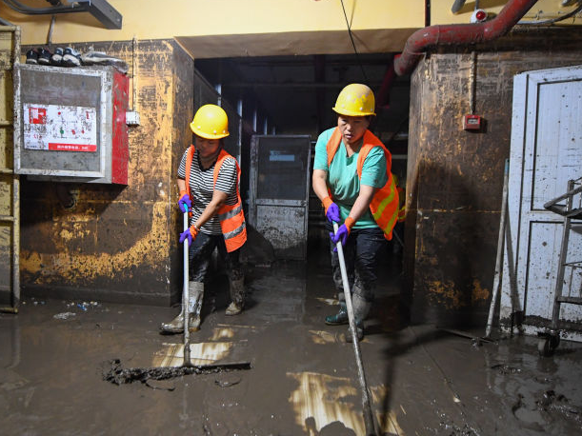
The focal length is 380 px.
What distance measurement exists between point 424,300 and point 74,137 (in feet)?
12.0

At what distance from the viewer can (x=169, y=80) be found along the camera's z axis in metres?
3.82

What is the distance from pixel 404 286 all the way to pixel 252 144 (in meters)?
4.53

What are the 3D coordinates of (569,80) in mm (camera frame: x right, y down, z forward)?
(2348, -1155, 3370)

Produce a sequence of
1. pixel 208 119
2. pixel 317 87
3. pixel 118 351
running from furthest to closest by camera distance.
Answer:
pixel 317 87 > pixel 208 119 > pixel 118 351

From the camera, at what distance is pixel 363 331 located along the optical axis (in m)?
3.14

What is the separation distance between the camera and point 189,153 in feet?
10.9

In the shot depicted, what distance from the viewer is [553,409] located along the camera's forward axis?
2.11m

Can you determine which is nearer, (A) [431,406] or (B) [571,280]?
(A) [431,406]

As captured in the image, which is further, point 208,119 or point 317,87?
point 317,87

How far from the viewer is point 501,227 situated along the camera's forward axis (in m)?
3.43

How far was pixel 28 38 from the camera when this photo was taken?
13.1 feet

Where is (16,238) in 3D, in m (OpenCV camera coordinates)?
(-2.62, 0.20, 3.45)

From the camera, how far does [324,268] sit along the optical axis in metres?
6.43

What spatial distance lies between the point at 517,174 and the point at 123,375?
11.7 feet

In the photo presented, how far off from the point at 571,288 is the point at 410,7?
2.96m

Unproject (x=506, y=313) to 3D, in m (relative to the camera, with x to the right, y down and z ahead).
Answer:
(1.94, 0.88, 3.47)

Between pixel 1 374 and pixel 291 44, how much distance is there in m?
3.79

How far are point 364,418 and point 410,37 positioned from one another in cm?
348

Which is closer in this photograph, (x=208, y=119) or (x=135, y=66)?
(x=208, y=119)

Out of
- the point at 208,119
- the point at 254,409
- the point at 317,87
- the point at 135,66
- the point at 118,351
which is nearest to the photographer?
the point at 254,409

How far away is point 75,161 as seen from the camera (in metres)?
3.43

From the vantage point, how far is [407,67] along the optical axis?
13.1 feet
